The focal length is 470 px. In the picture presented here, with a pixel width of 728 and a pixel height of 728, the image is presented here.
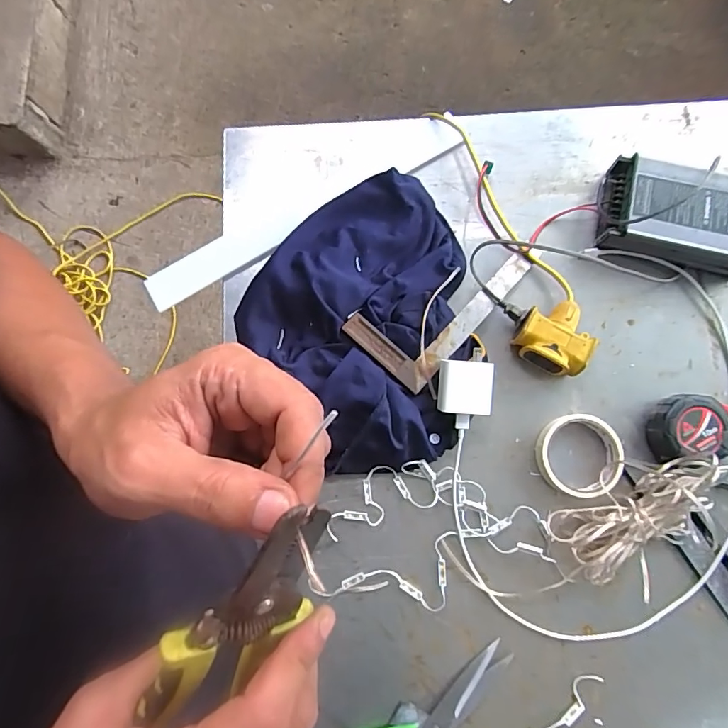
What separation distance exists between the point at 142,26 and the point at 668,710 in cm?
220.2

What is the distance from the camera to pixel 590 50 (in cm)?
148.2

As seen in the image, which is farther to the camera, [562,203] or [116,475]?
[562,203]

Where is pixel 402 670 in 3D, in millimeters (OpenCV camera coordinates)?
(41, 324, 503)

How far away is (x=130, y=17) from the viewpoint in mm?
1623

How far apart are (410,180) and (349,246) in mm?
117

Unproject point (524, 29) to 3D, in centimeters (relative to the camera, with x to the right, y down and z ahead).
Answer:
(54.4, -112.9, 151.3)

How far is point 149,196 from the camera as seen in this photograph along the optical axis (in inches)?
59.06

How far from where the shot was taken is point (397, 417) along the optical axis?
0.49 metres

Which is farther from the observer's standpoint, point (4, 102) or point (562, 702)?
point (4, 102)

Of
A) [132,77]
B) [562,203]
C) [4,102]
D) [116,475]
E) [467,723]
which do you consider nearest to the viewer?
[116,475]

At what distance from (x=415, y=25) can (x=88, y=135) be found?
1159 millimetres

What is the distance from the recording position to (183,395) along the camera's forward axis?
187mm

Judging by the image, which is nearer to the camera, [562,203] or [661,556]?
[661,556]

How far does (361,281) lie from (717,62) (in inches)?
66.70

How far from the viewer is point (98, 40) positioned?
1.61 metres

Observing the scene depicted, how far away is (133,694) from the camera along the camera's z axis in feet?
0.65

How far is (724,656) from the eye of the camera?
19.85 inches

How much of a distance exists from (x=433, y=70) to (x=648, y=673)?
1.68 m

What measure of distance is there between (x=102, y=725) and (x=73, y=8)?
2190 millimetres

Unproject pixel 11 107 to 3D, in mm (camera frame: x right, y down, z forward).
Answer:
(-1050, -768, 1400)

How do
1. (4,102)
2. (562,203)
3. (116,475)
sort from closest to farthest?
1. (116,475)
2. (562,203)
3. (4,102)

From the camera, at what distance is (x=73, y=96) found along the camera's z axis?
154.6 centimetres
